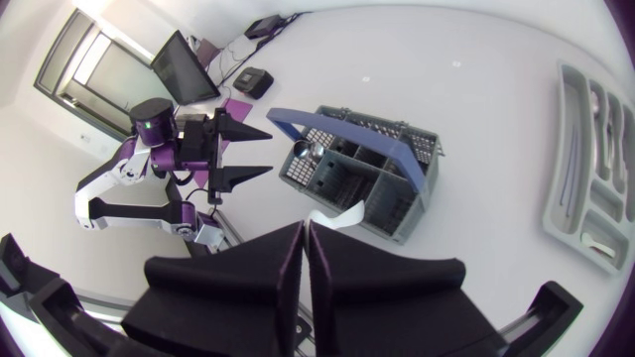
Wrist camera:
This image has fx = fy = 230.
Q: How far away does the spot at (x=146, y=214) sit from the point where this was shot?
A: 41.8 cm
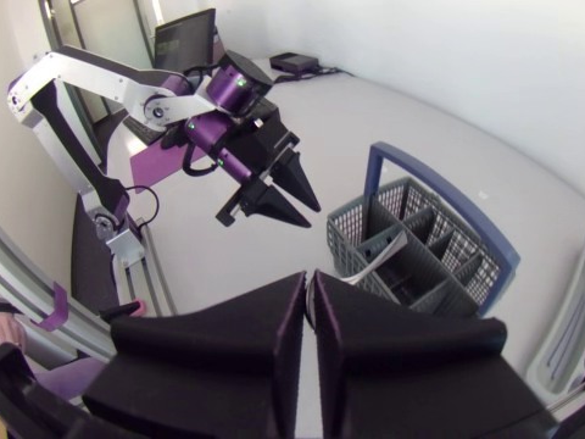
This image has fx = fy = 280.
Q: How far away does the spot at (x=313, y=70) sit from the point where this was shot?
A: 105.5 cm
